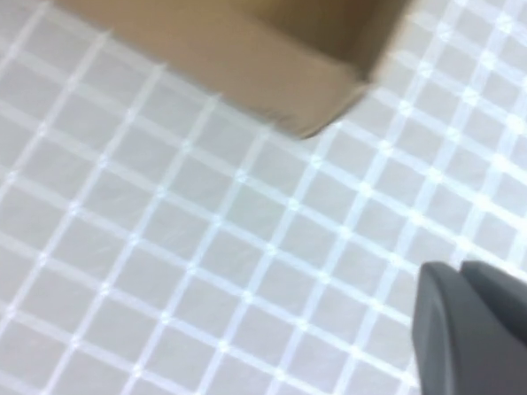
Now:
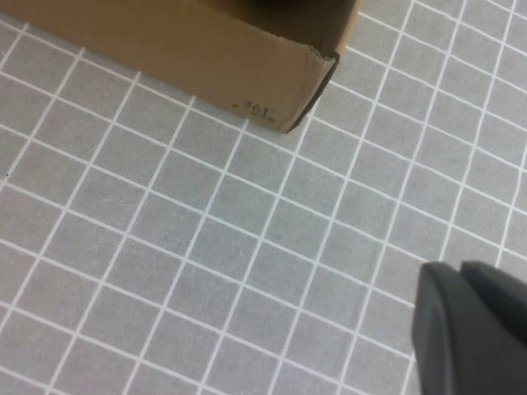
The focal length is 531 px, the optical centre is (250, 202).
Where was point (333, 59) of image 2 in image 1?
[365, 84]
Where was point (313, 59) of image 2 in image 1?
[344, 82]
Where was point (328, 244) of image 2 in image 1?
[339, 262]
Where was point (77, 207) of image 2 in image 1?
[84, 208]
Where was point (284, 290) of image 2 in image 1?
[291, 306]
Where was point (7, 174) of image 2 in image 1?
[13, 168]
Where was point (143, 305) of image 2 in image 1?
[146, 314]
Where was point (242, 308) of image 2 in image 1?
[246, 322]
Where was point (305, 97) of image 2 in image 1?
[331, 115]
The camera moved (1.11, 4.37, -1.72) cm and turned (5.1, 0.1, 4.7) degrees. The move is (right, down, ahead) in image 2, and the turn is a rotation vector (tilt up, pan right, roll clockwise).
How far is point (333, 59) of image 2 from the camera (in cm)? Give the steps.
In image 1: (365, 84)
Lens distortion: small
Corrected for the turn = (365, 84) rotated by (-5.1, -0.1, -4.7) degrees = (354, 124)
Shift in y = 124 - 59 = 65 px
Pixels from centre = 124 - 202 = -78 px
Depth = (focal length * move down - pixels from centre * move ahead) / shift = (531 * 4.37 - (-78) * (-1.72)) / 65 = (2320.47 - 134.16) / 65 = 2186.31 / 65 = 33.6 cm
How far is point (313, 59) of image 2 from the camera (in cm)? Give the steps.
In image 1: (344, 82)
Lens distortion: small
Corrected for the turn = (344, 82) rotated by (-5.1, -0.1, -4.7) degrees = (333, 124)
Shift in y = 124 - 59 = 65 px
Pixels from centre = 124 - 202 = -78 px
Depth = (focal length * move down - pixels from centre * move ahead) / shift = (531 * 4.37 - (-78) * (-1.72)) / 65 = (2320.47 - 134.16) / 65 = 2186.31 / 65 = 33.6 cm
